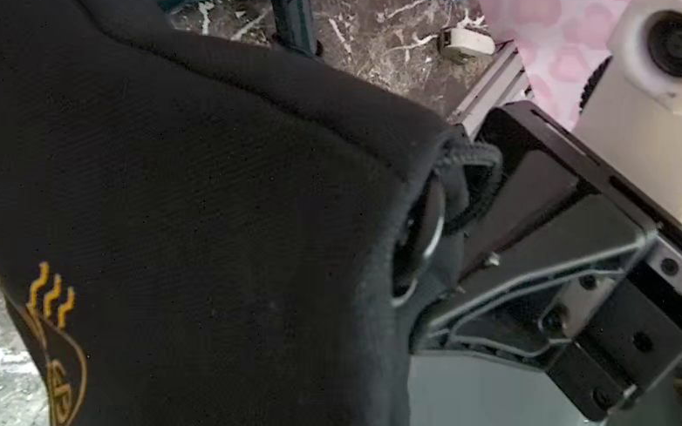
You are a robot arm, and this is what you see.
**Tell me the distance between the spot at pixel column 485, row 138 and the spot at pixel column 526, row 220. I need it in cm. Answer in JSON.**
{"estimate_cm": 4.8}

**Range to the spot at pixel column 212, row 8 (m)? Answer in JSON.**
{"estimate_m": 0.463}

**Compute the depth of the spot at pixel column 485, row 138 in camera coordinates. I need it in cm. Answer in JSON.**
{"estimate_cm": 22.5}

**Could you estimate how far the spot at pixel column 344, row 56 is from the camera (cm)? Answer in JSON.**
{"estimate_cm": 57.2}

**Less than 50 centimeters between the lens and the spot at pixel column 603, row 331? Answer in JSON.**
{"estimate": true}

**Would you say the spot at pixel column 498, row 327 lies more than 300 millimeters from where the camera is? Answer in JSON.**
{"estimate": false}

